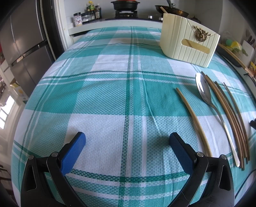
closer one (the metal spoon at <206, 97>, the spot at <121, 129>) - the spot at <121, 129>
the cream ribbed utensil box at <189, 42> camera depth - 6.8 inches
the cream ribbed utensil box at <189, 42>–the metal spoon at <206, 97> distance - 5.8 inches
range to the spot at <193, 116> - 4.8 inches
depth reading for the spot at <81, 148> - 3.7 inches
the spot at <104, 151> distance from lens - 3.9 inches
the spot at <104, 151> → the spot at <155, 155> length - 2.2 inches
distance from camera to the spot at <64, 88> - 6.2 inches
